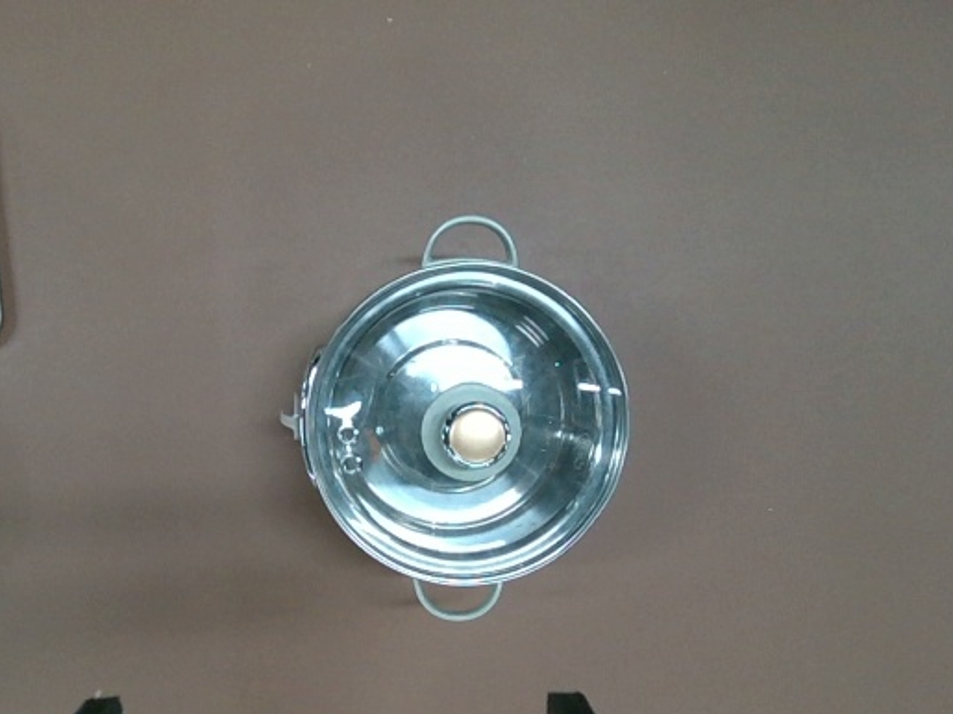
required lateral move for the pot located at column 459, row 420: right
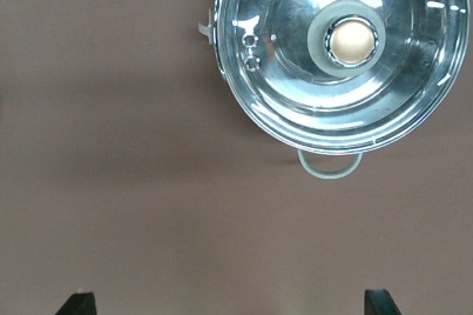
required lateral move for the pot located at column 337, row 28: right
